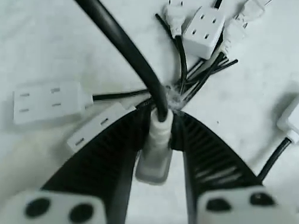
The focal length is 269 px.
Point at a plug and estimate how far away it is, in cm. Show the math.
Pixel: (154, 162)
Opposite edges: (144, 143), (170, 148)
Size in pixels = sqrt((170 - 144)^2 + (148 - 143)^2) = 26 px
Physical size ≈ 1.2 cm
Depth = focal length * physical size / size in pixels = 269 * 1.2 / 26 = 12.4 cm
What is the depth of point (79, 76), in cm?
23.6
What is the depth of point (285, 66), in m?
0.26
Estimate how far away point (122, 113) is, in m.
0.22
